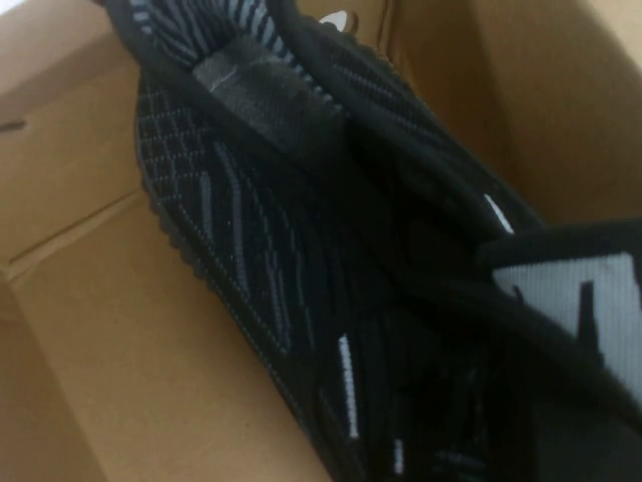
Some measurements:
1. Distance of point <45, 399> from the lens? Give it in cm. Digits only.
24.2
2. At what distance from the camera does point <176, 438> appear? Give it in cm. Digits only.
25.2
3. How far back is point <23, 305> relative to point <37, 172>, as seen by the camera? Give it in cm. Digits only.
5.7
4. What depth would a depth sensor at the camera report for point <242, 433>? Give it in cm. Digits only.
25.1
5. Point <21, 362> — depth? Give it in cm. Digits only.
24.3
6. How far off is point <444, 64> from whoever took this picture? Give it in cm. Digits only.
23.8
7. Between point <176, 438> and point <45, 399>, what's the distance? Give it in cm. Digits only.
5.4
